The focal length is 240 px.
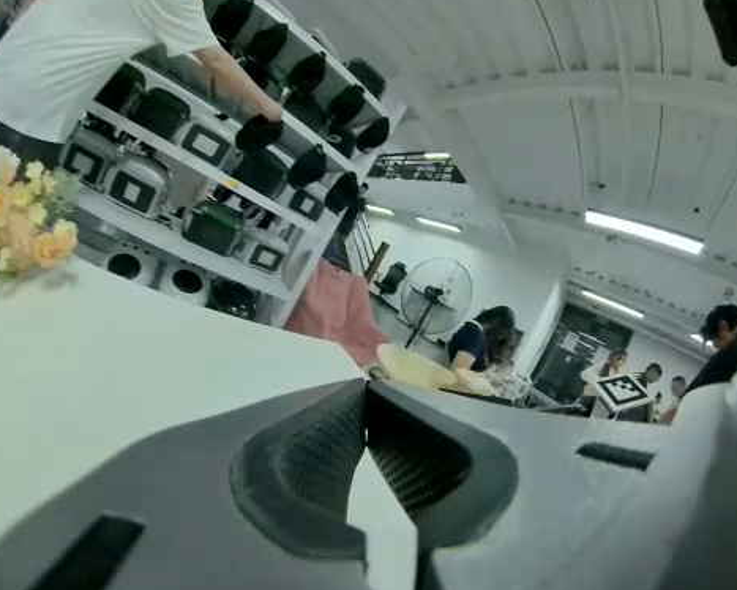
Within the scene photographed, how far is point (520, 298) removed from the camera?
3.77 metres

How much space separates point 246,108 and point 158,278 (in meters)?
1.10

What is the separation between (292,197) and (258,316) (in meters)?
0.86

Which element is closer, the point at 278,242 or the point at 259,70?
the point at 259,70

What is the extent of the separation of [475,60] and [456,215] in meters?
3.44

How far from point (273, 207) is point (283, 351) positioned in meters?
0.92

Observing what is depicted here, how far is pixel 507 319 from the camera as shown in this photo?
4.826ft

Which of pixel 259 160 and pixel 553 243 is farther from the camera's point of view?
pixel 553 243

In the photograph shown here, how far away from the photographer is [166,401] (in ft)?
0.65

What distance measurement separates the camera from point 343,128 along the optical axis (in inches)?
48.04

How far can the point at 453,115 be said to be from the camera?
6.674 ft

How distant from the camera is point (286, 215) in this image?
1163 millimetres

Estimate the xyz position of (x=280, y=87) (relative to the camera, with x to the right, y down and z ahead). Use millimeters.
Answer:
(-473, -1100, 946)

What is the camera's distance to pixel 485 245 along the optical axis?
4356mm

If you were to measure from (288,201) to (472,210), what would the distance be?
401.0 centimetres

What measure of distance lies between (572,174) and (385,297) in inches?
166.69

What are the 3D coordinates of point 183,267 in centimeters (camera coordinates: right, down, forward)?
(-110.7, -14.1, 120.6)

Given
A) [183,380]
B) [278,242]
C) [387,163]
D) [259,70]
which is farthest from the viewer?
[387,163]

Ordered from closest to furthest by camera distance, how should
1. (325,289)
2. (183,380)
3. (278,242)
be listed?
(183,380), (278,242), (325,289)

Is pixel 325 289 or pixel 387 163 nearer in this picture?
pixel 325 289

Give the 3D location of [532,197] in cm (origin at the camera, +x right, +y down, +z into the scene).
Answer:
(224.3, -125.9, 270.8)

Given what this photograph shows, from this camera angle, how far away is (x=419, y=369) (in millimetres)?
940

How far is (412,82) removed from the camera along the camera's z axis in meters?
1.66
